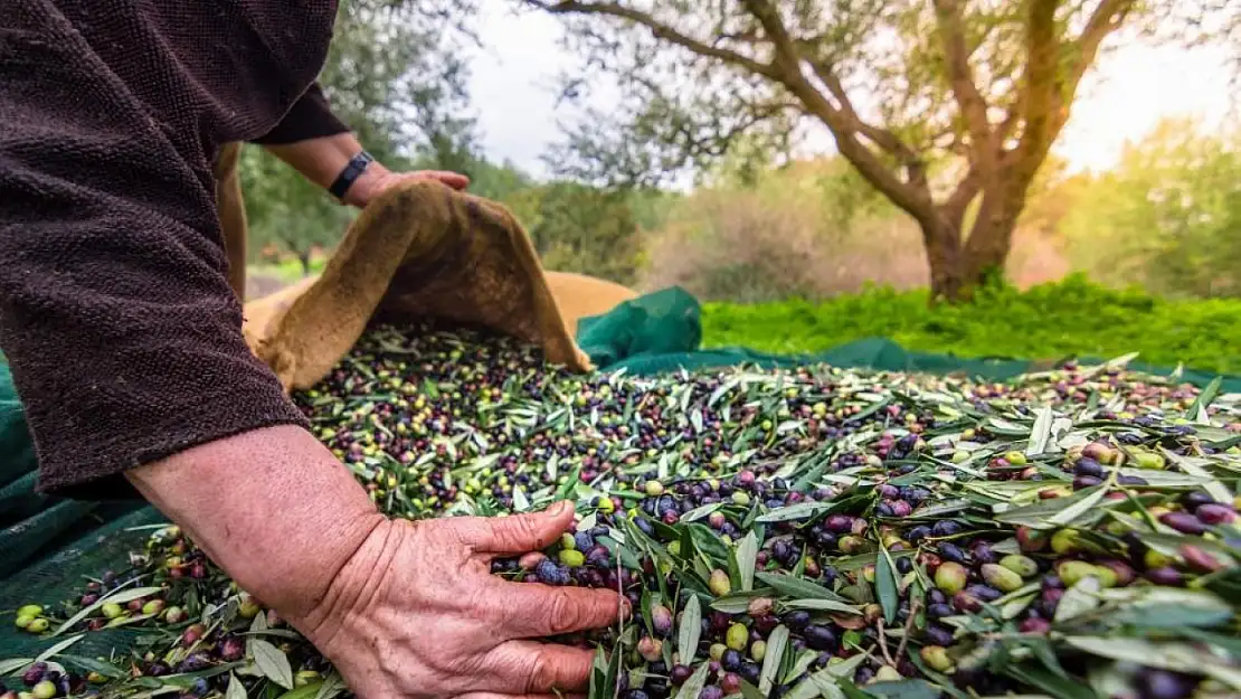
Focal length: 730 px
Seen from the camera, the burlap sack @ (413, 283) lies at a depth of 119.3 cm.
